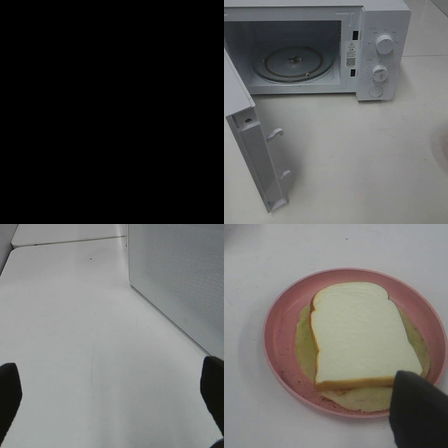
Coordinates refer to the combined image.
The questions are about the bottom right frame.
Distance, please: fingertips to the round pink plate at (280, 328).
It measures 31.1 centimeters.

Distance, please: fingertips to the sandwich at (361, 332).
It measures 26.3 centimeters.

